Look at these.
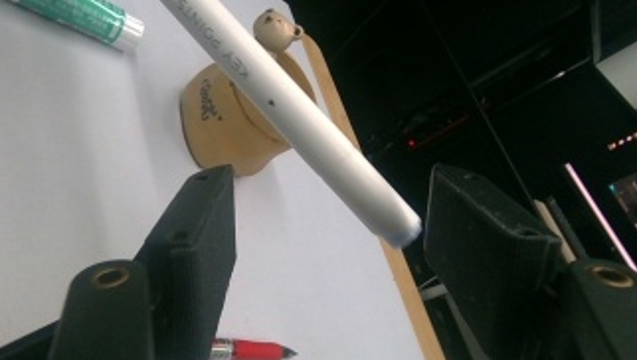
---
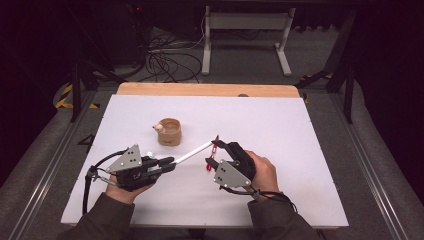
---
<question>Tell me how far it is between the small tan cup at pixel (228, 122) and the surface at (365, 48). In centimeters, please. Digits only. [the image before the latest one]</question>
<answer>132.6</answer>
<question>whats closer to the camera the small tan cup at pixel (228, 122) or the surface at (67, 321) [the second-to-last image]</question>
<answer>surface at (67, 321)</answer>
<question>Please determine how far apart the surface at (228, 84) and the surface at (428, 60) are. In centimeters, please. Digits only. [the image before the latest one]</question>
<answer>135.0</answer>
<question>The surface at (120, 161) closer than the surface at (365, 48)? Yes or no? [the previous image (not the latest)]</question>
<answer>yes</answer>
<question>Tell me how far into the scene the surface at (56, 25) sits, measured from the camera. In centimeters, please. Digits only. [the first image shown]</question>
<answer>25.3</answer>
